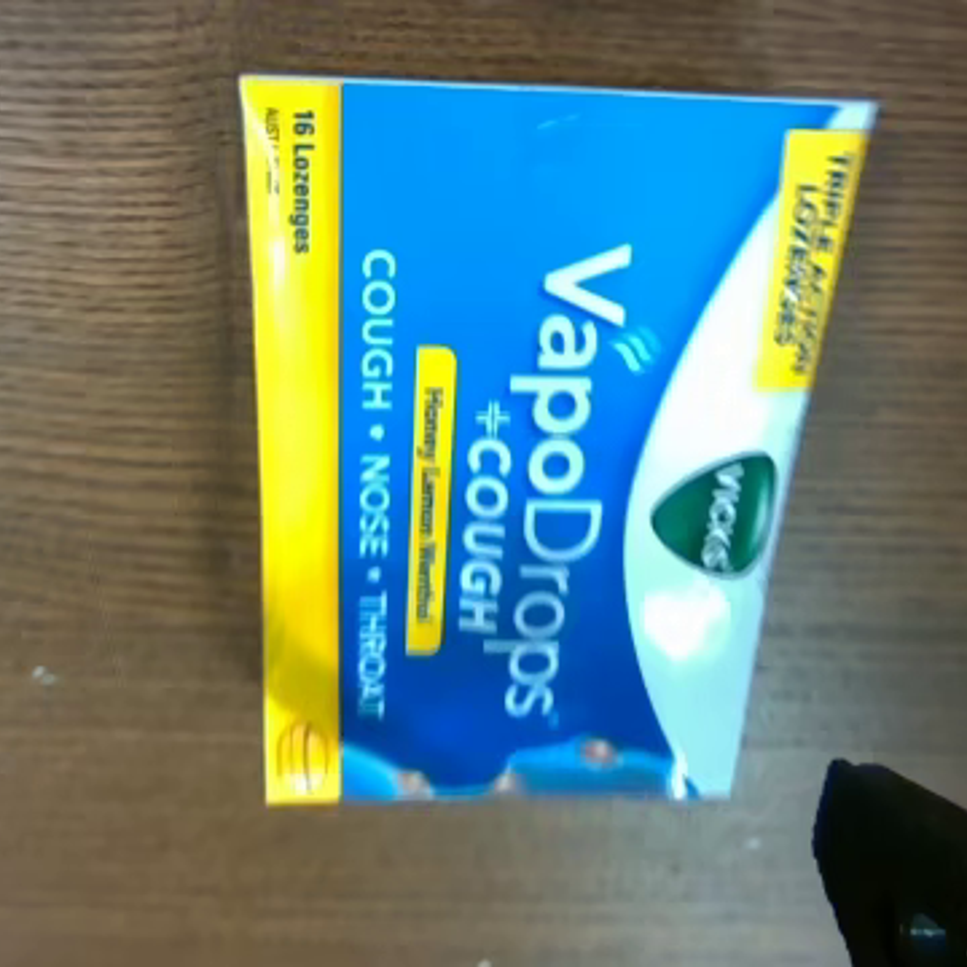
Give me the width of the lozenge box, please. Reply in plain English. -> I'd put it at 7.7 cm.
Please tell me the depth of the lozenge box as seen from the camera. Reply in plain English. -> 12.3 cm from the camera.
